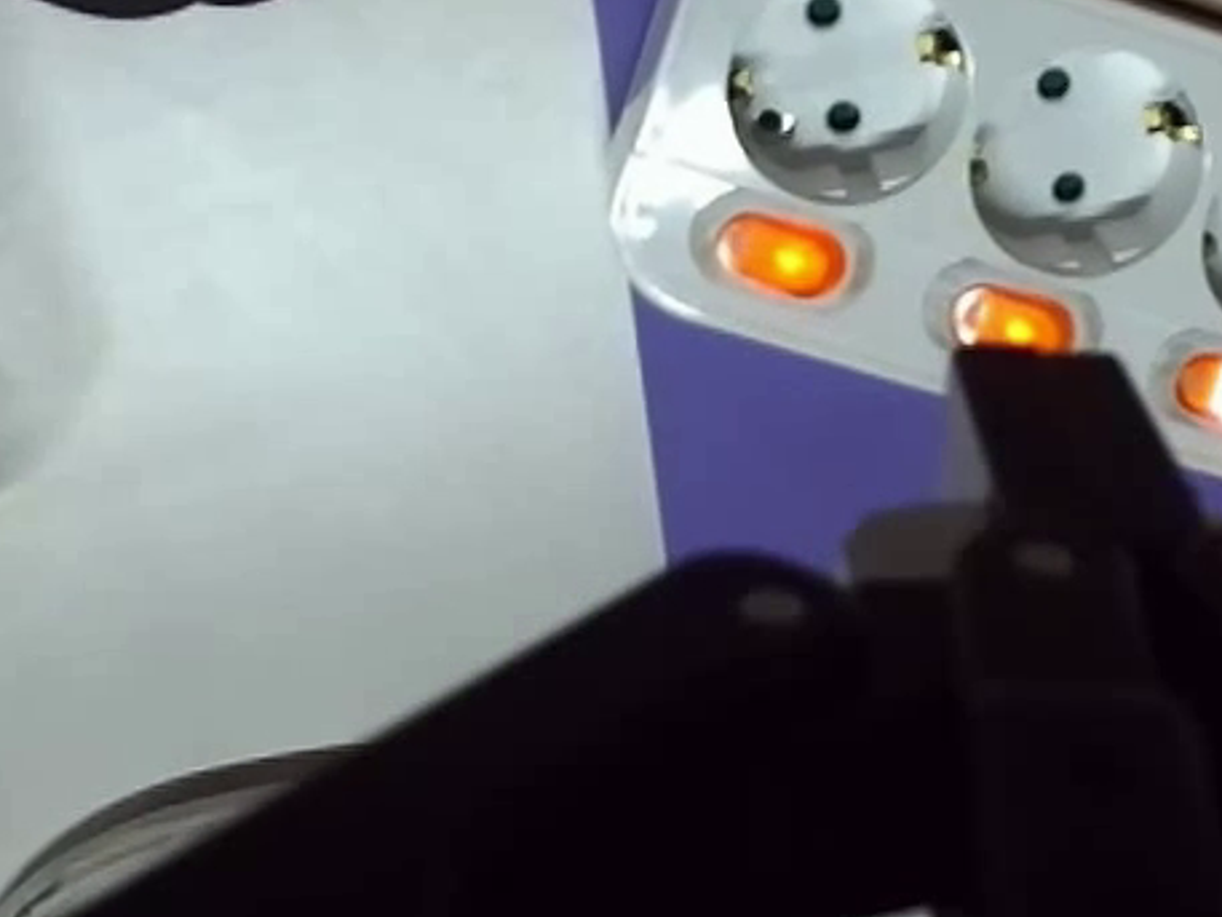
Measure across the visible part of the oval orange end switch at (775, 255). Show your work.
Physical span: about 2.3 cm
Edge pixels: (712, 244), (848, 269)
Apparent span = sqrt((848 - 712)^2 + (269 - 244)^2) = 138 px
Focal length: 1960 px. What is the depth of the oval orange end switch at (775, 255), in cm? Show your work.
Distance from the camera = focal length * physical span / apparent span = 1960 * 2.3 / 138 = 32.7 cm
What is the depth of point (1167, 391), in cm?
33.9
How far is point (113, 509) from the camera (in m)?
0.378
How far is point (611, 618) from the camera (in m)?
0.119
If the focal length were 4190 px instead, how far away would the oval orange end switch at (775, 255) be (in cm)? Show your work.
Distance from the camera = focal length * physical span / apparent span = 4190 * 2.3 / 138 = 69.8 cm
